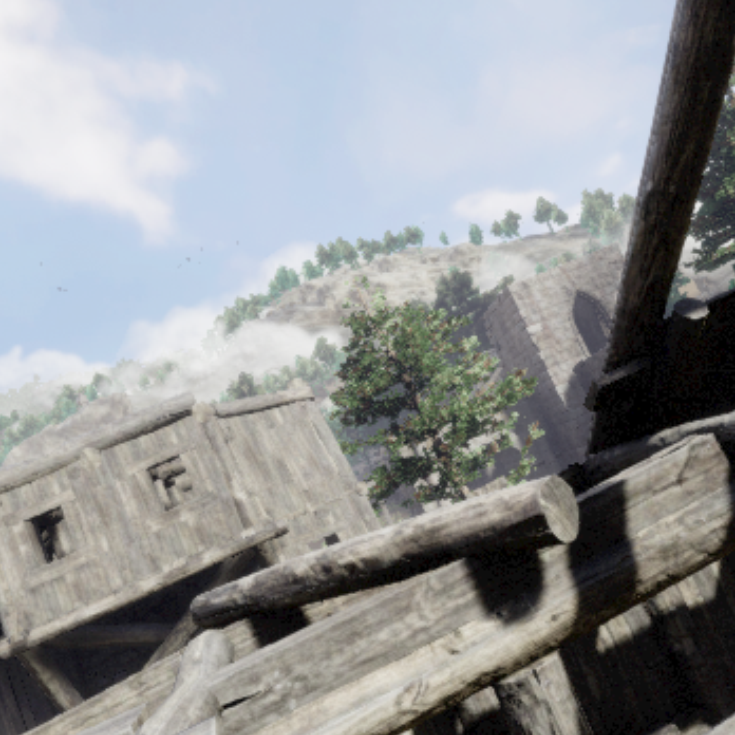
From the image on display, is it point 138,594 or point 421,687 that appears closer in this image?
point 421,687

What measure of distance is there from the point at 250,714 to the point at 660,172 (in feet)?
16.0

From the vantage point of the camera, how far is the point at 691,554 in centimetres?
491

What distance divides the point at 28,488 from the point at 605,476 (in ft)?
34.9

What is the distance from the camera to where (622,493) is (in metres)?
4.99

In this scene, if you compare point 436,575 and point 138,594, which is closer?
point 436,575

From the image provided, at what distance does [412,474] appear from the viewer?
683 inches

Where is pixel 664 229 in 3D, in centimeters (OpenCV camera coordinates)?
(241, -111, 551)

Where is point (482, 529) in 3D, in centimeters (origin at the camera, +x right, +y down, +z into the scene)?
(79, 112, 458)

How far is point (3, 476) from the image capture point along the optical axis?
12796mm

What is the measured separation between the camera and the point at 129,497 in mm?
12889

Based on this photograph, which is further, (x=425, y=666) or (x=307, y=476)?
(x=307, y=476)

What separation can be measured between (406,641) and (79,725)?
12.3ft

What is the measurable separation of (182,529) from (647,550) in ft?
32.4

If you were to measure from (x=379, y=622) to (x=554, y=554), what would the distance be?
1361 millimetres

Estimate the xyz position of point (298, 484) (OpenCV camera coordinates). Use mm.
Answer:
(-1577, 2742, 15461)

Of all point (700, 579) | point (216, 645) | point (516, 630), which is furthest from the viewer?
point (700, 579)

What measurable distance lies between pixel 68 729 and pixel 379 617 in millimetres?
3742

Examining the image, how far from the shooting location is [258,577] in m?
6.58

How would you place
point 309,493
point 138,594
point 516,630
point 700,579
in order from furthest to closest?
point 309,493
point 138,594
point 700,579
point 516,630

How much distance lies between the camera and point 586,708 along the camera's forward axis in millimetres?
7109

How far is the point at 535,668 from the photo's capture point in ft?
15.0

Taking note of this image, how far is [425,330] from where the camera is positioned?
1854 cm
